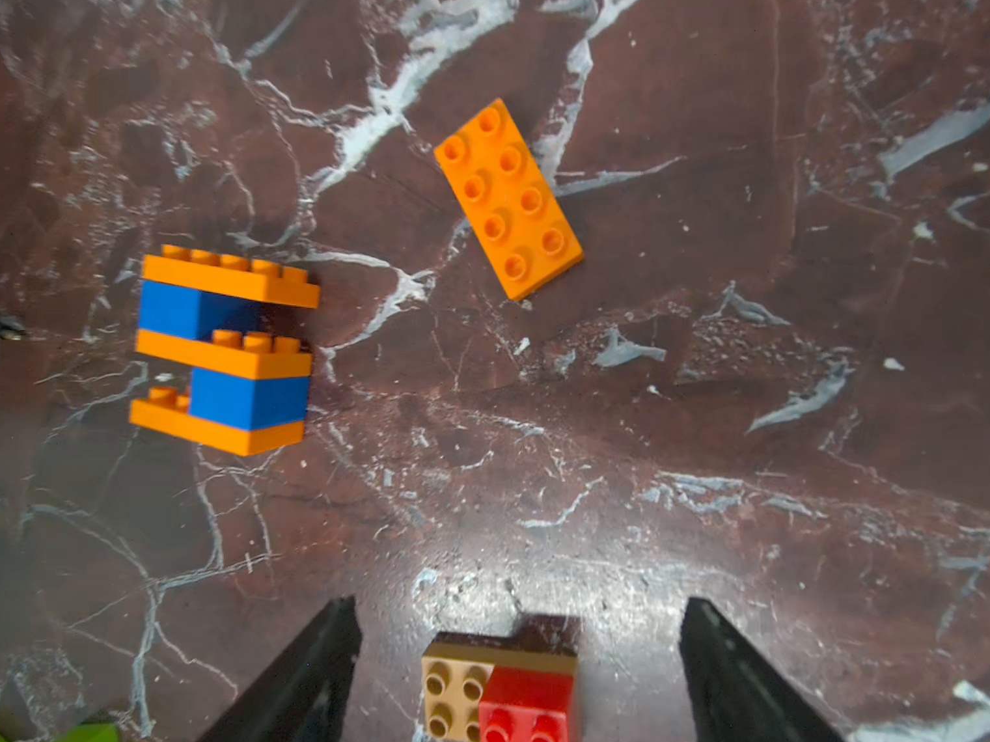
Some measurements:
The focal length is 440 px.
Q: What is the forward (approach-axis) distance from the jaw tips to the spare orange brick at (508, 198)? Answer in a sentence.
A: Along the tool axis, the spare orange brick at (508, 198) sits beyond the tool tip by 11.2 cm.
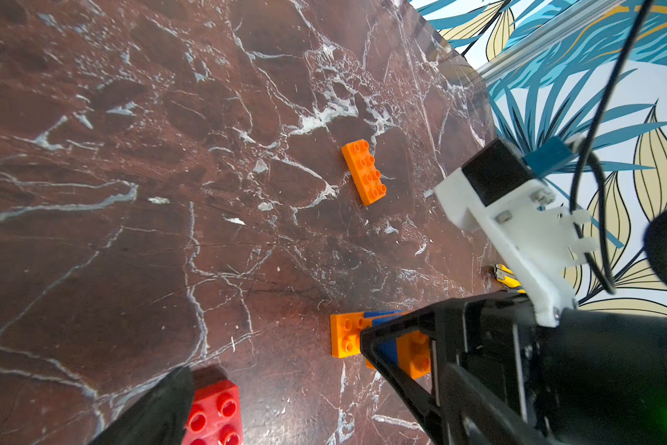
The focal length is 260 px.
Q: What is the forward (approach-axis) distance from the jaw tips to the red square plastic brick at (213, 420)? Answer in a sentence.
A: Along the tool axis, the red square plastic brick at (213, 420) sits beyond the tool tip by 2.0 cm.
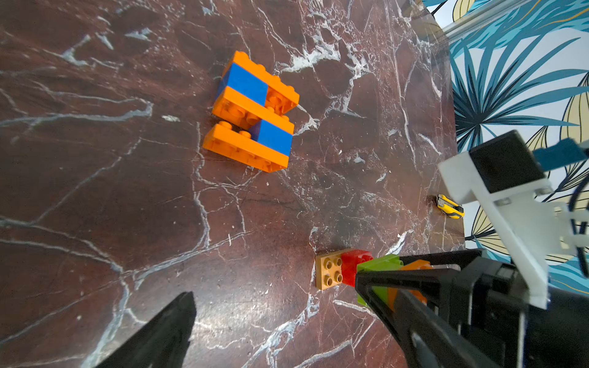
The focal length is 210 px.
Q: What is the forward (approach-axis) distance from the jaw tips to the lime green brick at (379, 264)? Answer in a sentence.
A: Along the tool axis, the lime green brick at (379, 264) sits beyond the tool tip by 7.7 cm.
